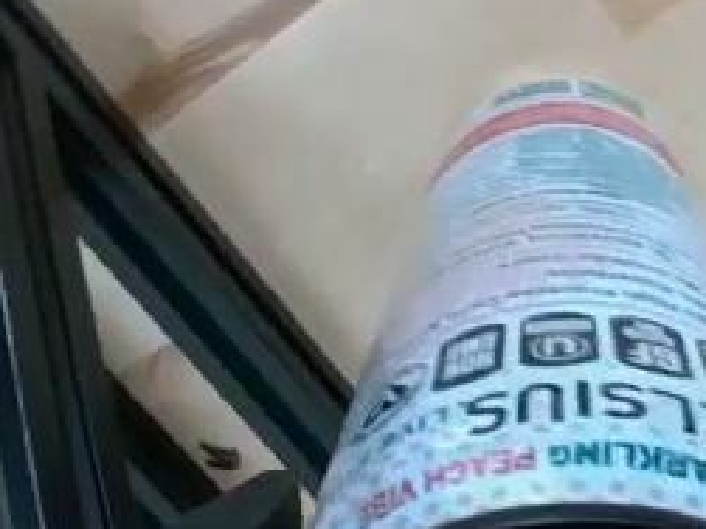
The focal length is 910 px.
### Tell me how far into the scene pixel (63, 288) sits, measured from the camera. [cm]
Pixel (63, 288) has a depth from the camera of 16.6 cm.

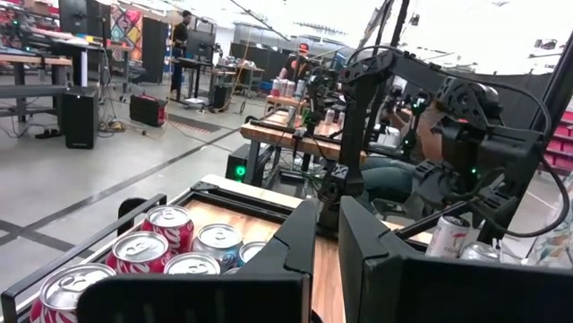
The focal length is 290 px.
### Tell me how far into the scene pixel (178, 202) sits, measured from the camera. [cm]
Pixel (178, 202) has a depth from the camera of 71.5 cm.

